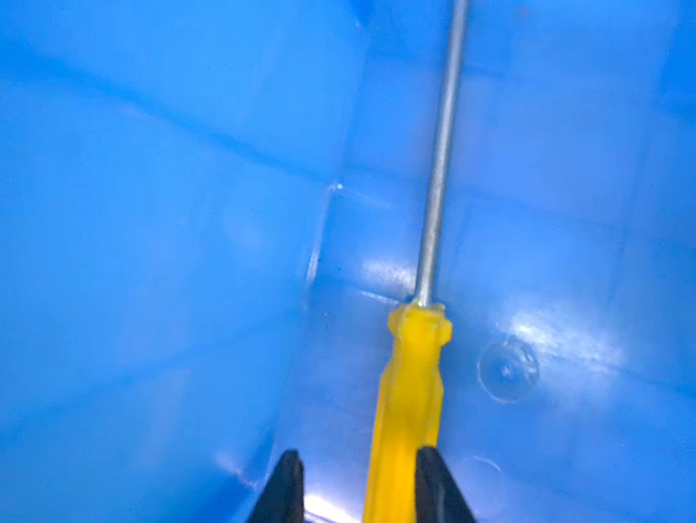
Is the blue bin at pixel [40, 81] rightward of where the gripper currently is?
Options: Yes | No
No

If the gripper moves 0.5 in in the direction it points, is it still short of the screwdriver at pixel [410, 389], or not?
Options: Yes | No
Yes

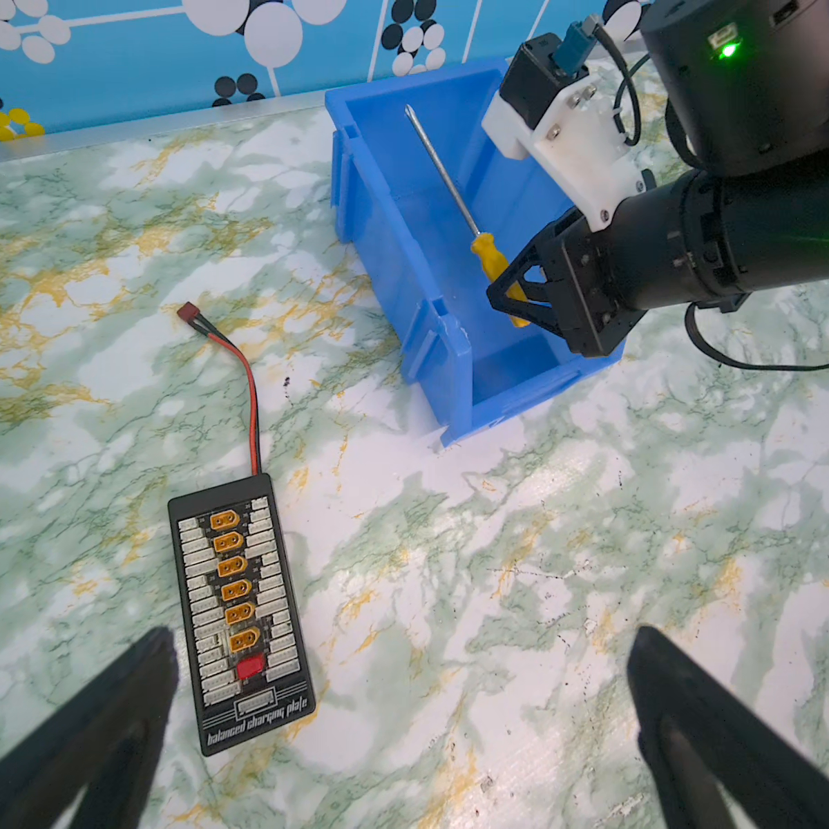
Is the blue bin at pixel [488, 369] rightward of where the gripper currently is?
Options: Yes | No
Yes

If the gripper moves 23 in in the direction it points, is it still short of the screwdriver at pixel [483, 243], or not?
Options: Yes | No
No

